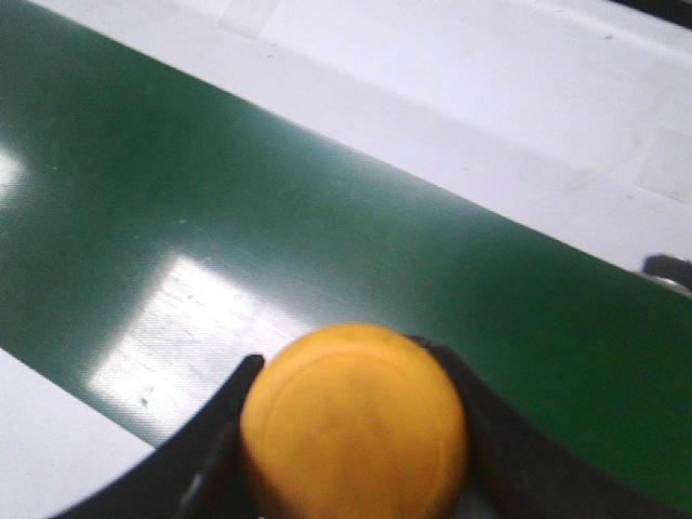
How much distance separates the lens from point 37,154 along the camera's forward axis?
256 mm

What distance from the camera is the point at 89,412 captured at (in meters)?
0.286

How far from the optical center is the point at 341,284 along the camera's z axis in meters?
0.220

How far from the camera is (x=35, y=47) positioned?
0.276m

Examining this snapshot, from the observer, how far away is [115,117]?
0.848 feet

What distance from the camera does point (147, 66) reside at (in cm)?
26.6

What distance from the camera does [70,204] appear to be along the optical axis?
24.6 cm

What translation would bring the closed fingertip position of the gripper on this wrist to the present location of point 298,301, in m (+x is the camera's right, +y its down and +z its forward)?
(-0.021, -0.010, 0.104)

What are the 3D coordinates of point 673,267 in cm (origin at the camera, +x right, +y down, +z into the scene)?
(14.7, 0.9, 23.8)

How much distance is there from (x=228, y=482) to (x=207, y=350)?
0.485 ft

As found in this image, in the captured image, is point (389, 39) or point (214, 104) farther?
point (389, 39)

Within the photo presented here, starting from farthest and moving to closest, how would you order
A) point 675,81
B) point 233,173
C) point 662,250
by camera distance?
point 675,81, point 662,250, point 233,173

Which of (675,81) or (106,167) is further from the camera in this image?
(675,81)

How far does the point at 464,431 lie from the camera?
0.278ft

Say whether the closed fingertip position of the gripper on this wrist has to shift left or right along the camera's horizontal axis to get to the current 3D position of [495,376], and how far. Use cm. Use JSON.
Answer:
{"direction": "right", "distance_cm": 5.5}

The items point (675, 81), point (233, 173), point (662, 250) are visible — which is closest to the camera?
point (233, 173)

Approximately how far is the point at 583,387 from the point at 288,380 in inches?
6.01

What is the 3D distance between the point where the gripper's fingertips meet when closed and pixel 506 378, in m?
0.107

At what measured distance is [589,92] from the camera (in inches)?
12.42

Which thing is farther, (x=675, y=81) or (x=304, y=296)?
(x=675, y=81)

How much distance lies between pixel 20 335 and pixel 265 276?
0.352ft

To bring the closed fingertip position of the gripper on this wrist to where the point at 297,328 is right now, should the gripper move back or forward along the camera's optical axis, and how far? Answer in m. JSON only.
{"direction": "forward", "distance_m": 0.101}

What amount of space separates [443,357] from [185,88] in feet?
0.674

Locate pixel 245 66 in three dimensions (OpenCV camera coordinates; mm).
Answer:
(-62, -116, 343)

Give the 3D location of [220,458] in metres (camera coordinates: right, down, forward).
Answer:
(-0.017, 0.030, 0.075)

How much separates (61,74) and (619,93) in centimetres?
30.6
